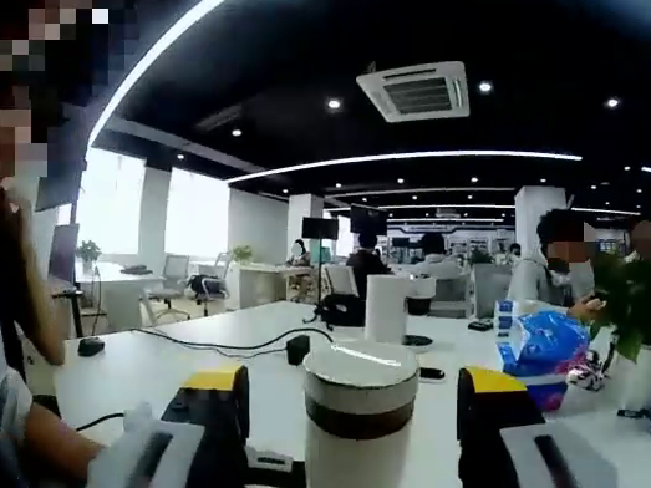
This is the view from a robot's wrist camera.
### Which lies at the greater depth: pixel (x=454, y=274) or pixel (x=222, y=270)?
Pixel (x=222, y=270).

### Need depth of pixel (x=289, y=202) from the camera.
Around 6.57 meters.

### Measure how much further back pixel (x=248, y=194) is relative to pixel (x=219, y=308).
Around 2.63 meters.

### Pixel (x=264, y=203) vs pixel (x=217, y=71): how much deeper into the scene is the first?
Around 4.01 meters.

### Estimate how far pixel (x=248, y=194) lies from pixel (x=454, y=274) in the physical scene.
Around 5.18 meters.

